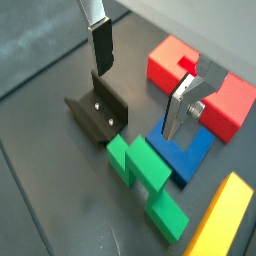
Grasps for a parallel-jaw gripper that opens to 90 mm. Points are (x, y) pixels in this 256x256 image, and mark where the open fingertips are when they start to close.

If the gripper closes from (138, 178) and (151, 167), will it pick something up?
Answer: No

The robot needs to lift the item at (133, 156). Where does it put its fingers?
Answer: [[127, 191], [161, 155]]

